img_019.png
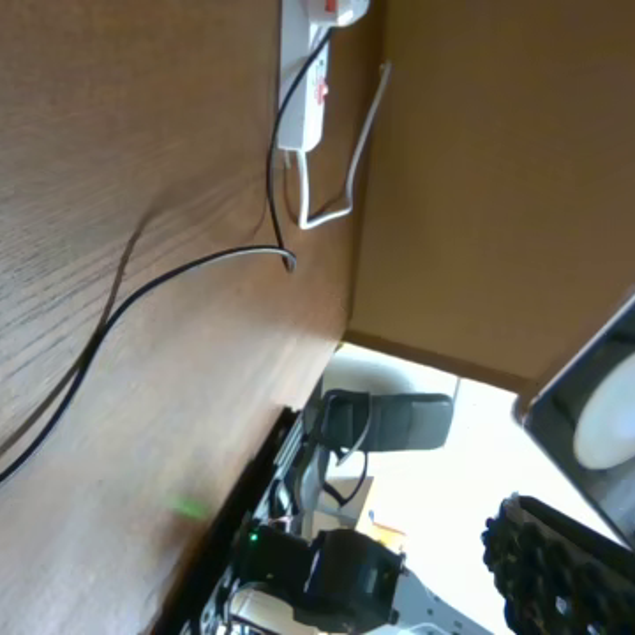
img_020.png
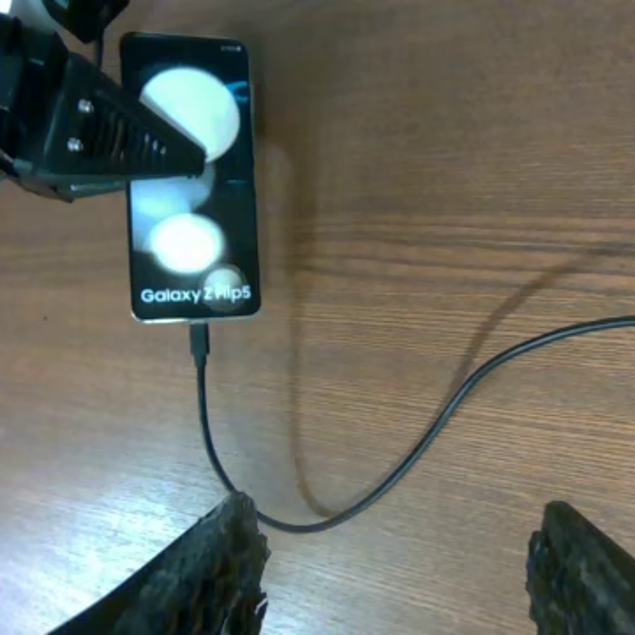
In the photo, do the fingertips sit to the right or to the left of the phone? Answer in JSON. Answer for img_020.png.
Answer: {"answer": "right"}
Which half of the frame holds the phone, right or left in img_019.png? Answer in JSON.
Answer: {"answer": "right"}
